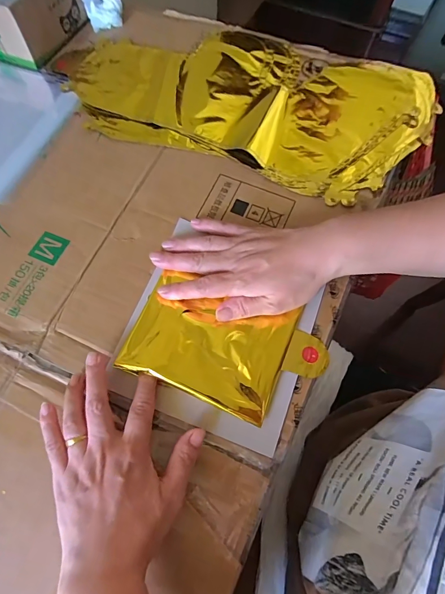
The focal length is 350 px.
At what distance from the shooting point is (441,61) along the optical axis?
1691 millimetres

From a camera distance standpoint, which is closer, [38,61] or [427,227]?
[427,227]

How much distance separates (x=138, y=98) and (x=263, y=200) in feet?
0.752

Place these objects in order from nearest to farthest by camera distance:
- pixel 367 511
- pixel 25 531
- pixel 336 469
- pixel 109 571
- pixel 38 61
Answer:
pixel 109 571 → pixel 25 531 → pixel 367 511 → pixel 336 469 → pixel 38 61

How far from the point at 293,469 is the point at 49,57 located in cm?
63.0

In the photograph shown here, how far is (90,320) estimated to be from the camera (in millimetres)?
331

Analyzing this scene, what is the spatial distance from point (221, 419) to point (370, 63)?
0.495 metres

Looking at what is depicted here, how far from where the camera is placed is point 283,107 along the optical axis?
460mm

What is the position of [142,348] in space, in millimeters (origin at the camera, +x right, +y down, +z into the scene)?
(-75, 49, 313)

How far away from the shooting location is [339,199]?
1.338 feet

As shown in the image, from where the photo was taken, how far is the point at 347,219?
0.335 metres

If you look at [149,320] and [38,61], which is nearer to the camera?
[149,320]

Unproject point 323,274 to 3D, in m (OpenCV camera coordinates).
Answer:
(0.087, -0.018, 0.324)

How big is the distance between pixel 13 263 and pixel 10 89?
338mm

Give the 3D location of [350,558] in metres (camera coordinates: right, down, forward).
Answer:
(0.099, 0.207, 0.271)

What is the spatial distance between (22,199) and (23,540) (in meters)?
0.339

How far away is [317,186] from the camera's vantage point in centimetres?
41.4

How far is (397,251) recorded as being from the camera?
0.323 metres

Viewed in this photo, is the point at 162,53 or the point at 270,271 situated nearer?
the point at 270,271

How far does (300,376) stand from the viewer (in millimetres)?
323

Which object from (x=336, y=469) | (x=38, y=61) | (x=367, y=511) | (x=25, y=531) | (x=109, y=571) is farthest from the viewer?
(x=38, y=61)

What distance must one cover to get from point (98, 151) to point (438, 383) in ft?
1.449

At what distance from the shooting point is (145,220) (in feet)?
1.257
